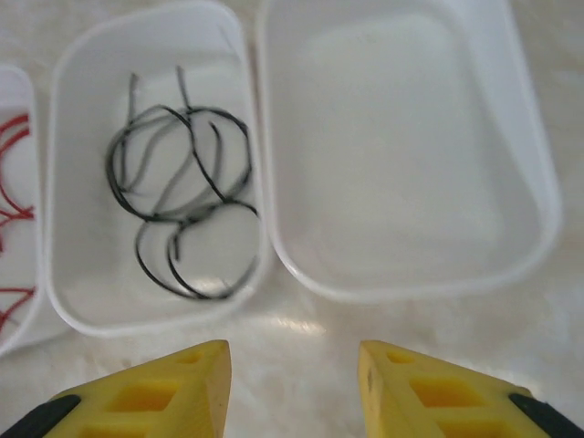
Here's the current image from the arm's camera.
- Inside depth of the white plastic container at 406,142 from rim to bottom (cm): 6
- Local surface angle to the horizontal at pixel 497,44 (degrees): 87
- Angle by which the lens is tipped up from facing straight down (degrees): 18
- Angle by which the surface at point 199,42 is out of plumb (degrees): 8
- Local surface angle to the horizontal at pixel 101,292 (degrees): 86
